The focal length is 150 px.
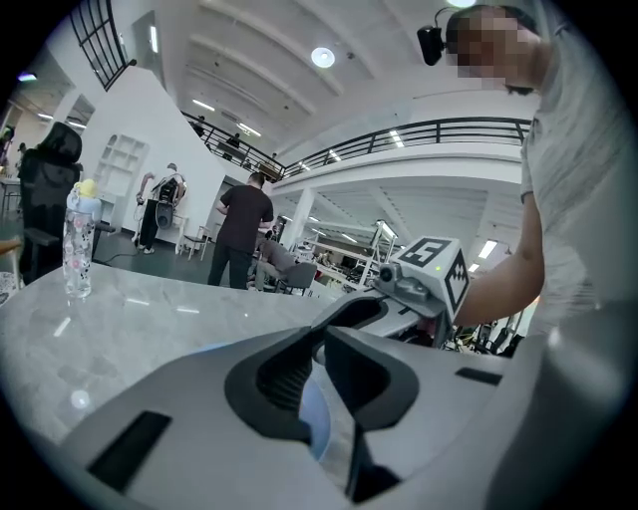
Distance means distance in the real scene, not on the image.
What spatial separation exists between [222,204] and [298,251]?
1940 millimetres

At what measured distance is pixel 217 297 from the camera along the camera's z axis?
45.0cm

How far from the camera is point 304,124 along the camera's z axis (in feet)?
16.322

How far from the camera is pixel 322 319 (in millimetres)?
168

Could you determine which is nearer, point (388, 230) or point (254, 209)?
point (254, 209)

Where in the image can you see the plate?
(314,424)

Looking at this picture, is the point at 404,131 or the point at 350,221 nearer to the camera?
the point at 404,131

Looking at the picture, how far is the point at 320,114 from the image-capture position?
4366 mm

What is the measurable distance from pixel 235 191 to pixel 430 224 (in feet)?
13.134

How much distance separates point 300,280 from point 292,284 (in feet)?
0.411

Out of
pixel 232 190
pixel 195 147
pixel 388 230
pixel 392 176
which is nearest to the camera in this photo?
pixel 232 190

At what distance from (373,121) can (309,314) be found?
5.493 meters

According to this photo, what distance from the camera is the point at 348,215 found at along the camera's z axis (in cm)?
495.5

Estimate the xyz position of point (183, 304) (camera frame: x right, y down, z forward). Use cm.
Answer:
(-37.4, 14.2, 32.8)

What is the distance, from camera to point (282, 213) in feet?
18.793

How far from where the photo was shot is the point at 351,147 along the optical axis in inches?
115.22

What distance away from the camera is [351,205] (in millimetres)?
4230

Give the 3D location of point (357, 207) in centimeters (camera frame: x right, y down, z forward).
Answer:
(116.1, -135.0, 420.3)
